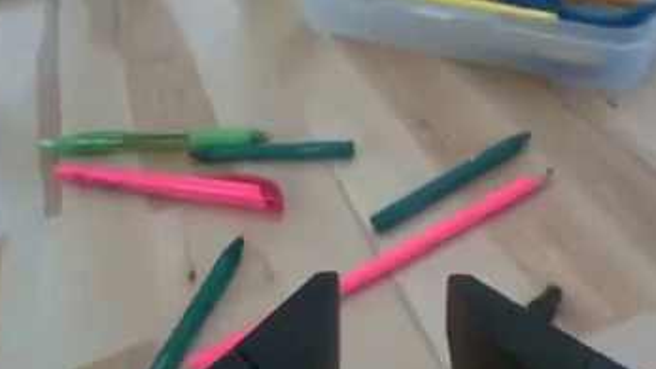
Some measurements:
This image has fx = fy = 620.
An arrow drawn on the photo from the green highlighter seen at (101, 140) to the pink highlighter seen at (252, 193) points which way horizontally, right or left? right
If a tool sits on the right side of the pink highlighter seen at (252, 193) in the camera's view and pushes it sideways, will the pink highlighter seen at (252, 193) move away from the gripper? yes
